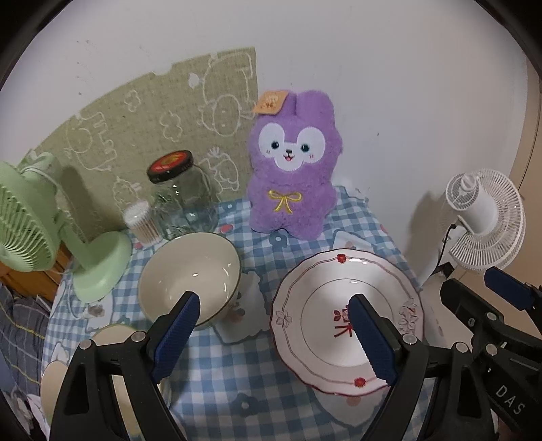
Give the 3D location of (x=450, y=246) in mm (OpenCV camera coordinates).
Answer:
(458, 23, 394)

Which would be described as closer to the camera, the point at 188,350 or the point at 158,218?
the point at 188,350

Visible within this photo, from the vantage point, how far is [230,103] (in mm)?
269

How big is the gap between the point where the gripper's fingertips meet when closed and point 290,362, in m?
0.095

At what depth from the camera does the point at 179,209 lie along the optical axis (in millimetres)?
275

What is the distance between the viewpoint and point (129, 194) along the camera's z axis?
0.334 meters

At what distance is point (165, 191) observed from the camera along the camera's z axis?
25.5cm

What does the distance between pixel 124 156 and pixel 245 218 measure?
0.256 metres

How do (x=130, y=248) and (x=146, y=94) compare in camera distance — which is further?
(x=130, y=248)

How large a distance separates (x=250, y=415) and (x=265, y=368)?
0.191 feet

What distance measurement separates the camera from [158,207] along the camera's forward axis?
10.33 inches

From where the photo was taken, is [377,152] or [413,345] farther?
[377,152]

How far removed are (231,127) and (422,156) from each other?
44.5cm

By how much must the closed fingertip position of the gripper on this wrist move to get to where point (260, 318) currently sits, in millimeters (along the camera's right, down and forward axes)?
(-15, 63, 107)

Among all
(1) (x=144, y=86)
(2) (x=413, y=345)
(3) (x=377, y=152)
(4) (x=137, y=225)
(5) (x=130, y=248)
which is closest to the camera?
(2) (x=413, y=345)

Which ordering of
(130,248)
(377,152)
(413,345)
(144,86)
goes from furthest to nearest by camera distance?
(377,152) > (130,248) > (144,86) > (413,345)

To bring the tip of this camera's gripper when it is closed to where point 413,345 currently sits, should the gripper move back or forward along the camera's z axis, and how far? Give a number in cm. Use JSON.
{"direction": "back", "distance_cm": 6.8}

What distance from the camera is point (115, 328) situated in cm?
16.2

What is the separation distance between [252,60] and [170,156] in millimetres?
190

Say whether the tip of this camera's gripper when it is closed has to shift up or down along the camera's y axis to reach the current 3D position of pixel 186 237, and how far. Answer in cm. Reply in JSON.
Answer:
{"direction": "up", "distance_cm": 3.4}

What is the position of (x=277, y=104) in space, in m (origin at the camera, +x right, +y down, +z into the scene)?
(0.006, -0.183, 0.247)

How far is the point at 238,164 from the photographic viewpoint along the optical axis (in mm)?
349

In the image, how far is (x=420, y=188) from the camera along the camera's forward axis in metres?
0.462

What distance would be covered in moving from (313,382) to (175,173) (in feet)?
0.936

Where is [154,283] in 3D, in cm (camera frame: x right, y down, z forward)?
(-14.2, 5.5, 21.6)

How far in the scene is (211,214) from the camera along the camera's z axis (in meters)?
0.332

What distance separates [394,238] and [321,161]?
485 millimetres
